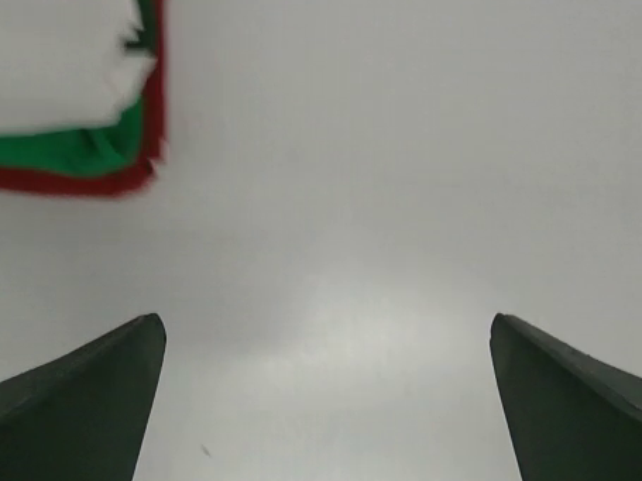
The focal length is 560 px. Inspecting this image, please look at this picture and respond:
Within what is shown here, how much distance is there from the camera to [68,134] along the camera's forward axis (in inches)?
10.85

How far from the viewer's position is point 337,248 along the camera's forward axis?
0.349 meters

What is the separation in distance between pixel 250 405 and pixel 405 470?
0.366 ft

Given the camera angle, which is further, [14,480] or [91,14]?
[91,14]

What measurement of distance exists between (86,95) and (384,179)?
18.0cm

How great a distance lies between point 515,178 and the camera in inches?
14.74

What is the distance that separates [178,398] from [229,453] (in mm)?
46

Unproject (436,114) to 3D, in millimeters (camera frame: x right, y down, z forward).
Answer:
(75, -82, 366)

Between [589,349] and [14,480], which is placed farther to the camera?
[589,349]

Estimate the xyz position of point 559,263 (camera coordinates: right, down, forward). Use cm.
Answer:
(16.4, 1.6, 37.7)

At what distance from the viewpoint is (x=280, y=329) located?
341 millimetres

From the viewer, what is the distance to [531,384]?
0.117 meters

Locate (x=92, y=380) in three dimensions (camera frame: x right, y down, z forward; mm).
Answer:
(-44, 27, 105)

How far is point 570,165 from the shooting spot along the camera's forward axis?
0.382 metres

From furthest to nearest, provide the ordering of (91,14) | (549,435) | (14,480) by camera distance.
(91,14) > (549,435) > (14,480)

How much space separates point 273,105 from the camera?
0.346 meters

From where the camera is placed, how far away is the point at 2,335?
1.030 ft

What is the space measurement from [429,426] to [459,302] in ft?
0.275

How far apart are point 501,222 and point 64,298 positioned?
0.914 feet

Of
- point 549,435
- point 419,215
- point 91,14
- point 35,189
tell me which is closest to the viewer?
point 549,435

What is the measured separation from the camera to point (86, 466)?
0.102m

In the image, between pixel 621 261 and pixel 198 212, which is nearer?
pixel 198 212

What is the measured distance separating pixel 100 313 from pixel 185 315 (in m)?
0.049
